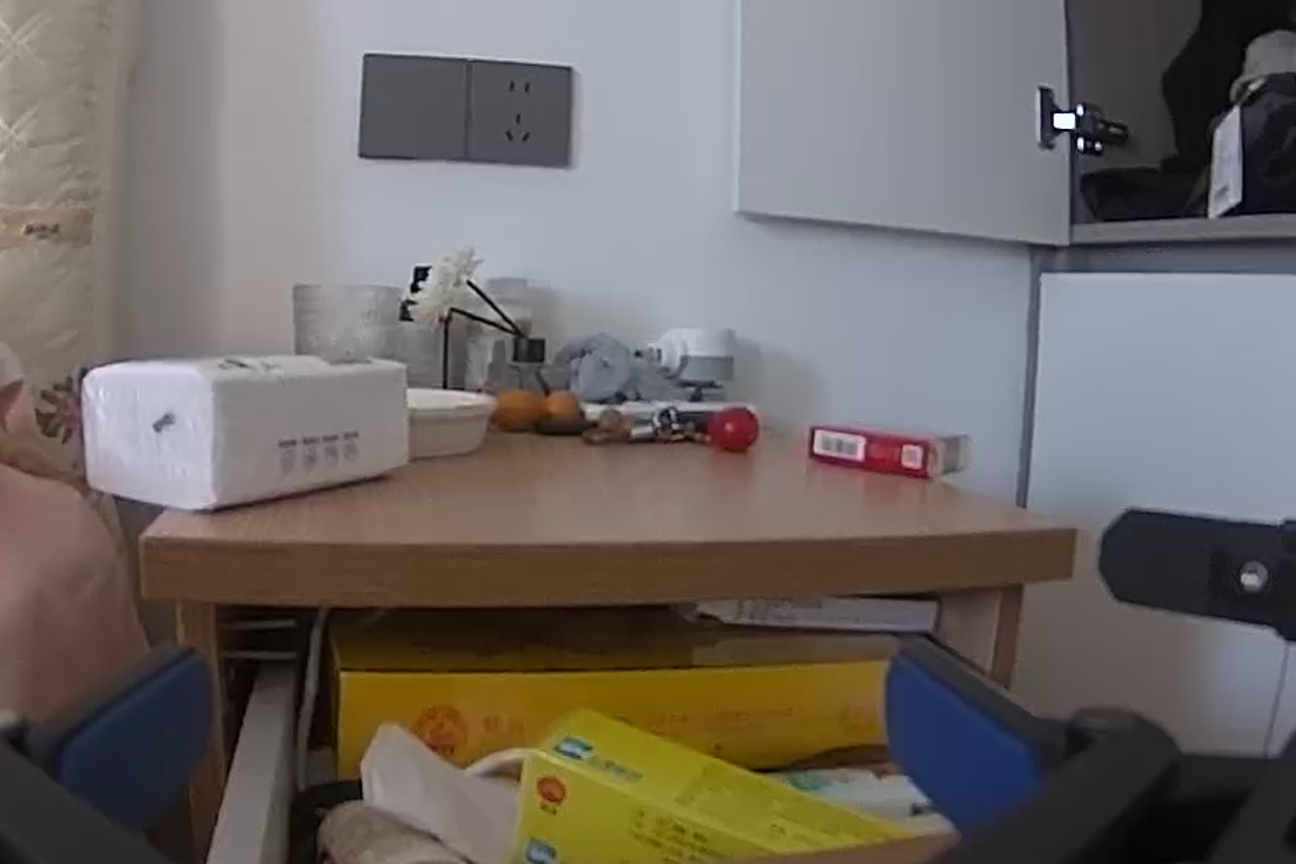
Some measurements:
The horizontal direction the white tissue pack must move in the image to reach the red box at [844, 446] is right.
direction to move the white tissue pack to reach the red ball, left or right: right
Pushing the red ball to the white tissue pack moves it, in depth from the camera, closer
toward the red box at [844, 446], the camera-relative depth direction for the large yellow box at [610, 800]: farther
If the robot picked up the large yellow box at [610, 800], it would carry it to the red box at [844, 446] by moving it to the right in the frame.
